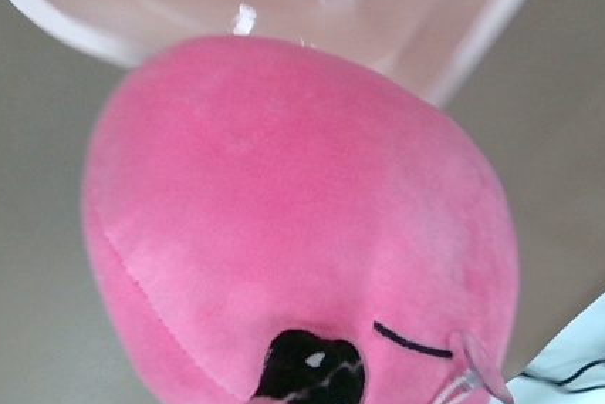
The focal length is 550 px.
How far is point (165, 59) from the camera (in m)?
0.23
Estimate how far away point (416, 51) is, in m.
0.33
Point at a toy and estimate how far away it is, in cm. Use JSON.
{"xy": [289, 218], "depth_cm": 20.2}
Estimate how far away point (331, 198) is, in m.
0.21
